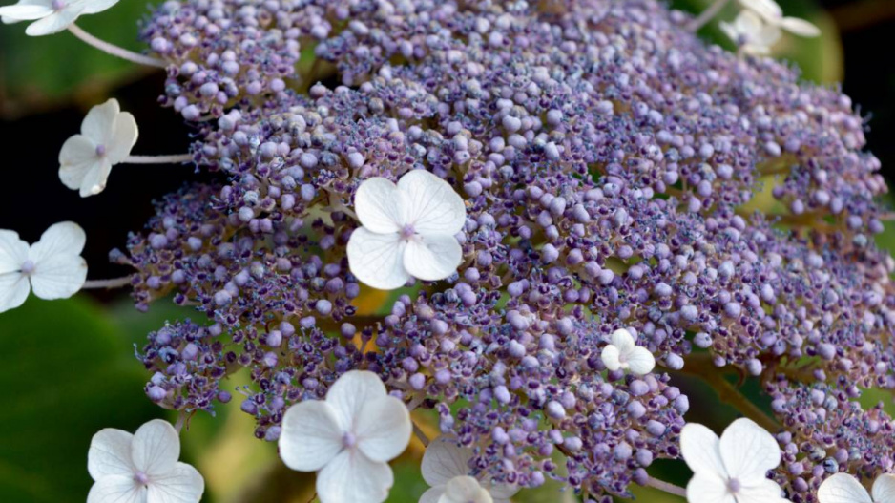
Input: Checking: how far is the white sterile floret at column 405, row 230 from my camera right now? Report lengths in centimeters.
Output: ~27.6 centimeters
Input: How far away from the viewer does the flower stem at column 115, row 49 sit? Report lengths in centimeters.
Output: ~32.3 centimeters
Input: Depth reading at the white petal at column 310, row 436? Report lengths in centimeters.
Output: ~26.4 centimeters
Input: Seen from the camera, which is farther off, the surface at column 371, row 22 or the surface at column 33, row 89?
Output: The surface at column 33, row 89
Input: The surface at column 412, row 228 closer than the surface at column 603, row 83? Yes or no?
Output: Yes
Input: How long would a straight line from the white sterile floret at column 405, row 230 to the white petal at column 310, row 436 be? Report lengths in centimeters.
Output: ~4.8 centimeters
